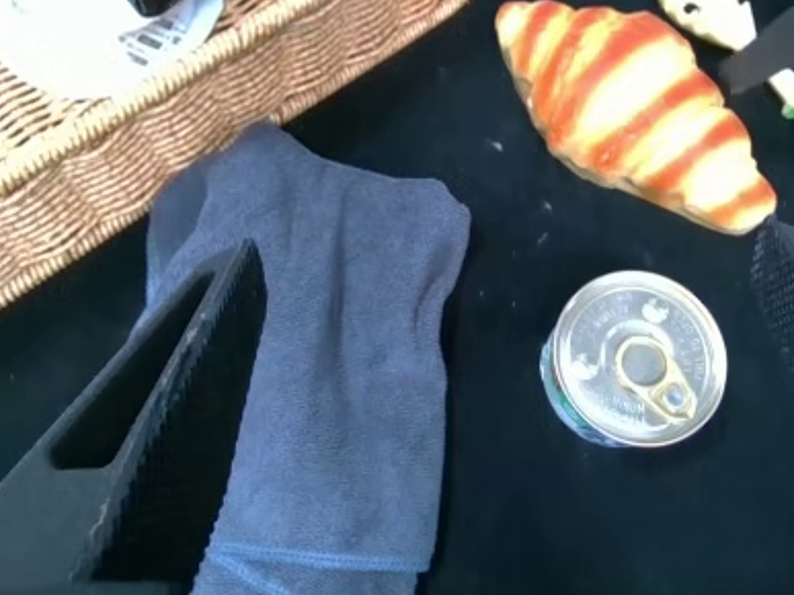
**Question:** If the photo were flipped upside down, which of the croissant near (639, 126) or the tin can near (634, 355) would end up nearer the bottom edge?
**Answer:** The croissant.

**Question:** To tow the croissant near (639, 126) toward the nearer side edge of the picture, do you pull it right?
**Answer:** Yes.

